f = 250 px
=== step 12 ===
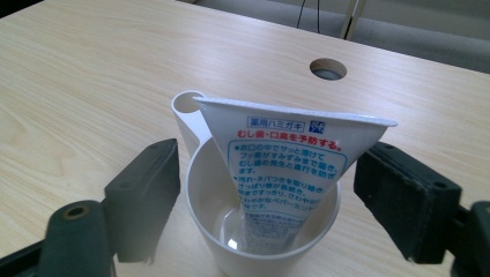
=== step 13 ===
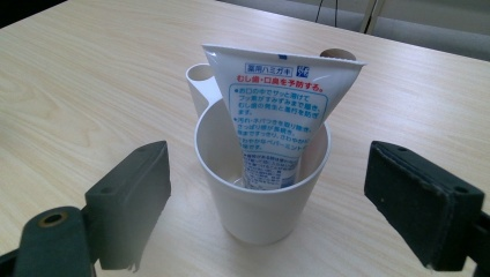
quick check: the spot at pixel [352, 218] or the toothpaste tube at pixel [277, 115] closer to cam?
The toothpaste tube at pixel [277, 115]
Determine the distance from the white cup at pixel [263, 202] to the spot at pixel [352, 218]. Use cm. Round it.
12 cm
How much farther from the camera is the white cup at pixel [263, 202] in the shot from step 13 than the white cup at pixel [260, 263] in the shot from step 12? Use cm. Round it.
2 cm
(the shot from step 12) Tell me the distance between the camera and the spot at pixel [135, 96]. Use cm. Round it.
31 cm
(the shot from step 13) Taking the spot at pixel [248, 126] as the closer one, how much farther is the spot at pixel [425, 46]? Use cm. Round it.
114 cm
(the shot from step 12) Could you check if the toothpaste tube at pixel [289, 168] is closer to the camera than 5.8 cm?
No
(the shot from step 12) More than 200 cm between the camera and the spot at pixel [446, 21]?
No
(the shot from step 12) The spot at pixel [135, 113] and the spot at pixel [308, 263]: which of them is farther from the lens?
The spot at pixel [135, 113]
